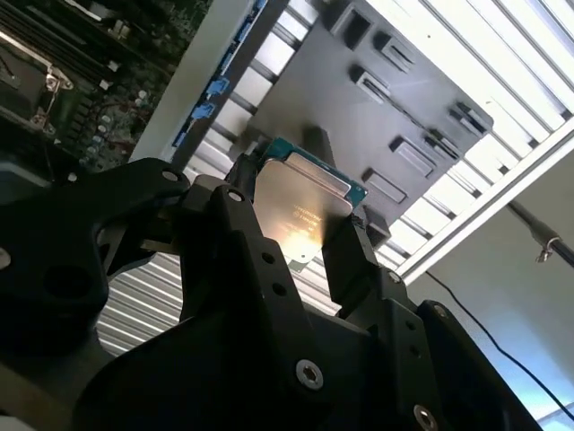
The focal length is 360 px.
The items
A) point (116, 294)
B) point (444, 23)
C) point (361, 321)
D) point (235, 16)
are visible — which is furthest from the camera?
point (116, 294)

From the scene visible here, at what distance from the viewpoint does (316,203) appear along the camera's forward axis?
0.470 ft

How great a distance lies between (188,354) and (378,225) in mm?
368

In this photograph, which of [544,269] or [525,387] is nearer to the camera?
[544,269]

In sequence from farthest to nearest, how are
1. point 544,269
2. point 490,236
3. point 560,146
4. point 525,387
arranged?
point 525,387
point 544,269
point 490,236
point 560,146

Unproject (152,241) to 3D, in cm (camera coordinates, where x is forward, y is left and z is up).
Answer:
(10.1, 3.8, -0.7)

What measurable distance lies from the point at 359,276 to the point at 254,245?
0.177 ft

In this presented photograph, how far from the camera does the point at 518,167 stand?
0.418m

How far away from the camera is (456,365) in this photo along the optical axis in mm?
96

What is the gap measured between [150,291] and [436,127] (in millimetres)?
440

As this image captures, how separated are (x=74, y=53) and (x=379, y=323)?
368 millimetres

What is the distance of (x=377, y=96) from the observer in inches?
13.60

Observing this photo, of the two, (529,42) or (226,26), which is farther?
(529,42)

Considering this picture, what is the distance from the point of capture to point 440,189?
435 millimetres

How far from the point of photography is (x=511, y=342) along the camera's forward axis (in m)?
1.872

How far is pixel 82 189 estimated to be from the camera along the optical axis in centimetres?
8.3

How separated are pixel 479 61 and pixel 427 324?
13.79 inches

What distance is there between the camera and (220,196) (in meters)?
0.108

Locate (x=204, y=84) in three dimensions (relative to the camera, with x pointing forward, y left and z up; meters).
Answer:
(0.203, 0.047, 0.075)

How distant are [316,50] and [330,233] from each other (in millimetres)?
258

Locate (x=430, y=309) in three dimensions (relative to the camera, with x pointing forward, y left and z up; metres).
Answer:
(0.110, -0.045, -0.029)

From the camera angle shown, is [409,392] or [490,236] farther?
[490,236]

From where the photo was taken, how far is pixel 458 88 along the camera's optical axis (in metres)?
0.365
